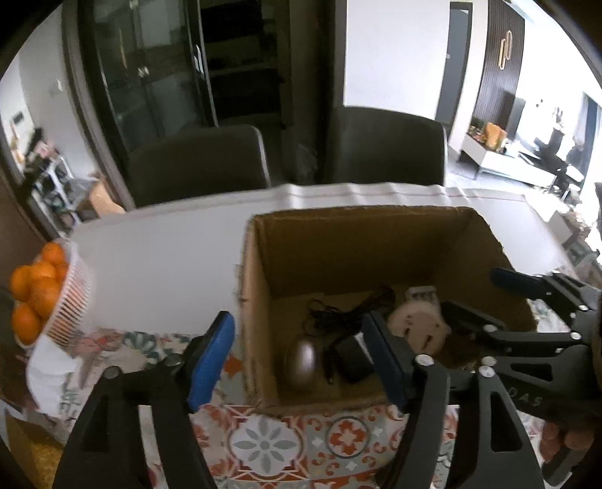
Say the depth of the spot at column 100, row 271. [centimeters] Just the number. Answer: 34.1
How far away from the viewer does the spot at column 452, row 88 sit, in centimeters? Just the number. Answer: 203.5
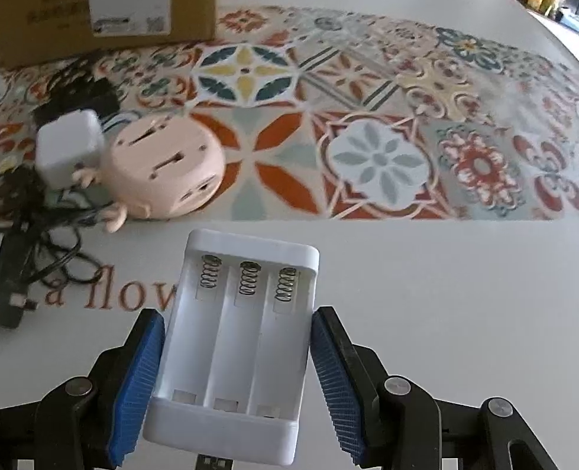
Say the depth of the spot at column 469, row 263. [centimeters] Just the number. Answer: 21.3
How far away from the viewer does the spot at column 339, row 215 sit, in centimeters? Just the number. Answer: 21.9
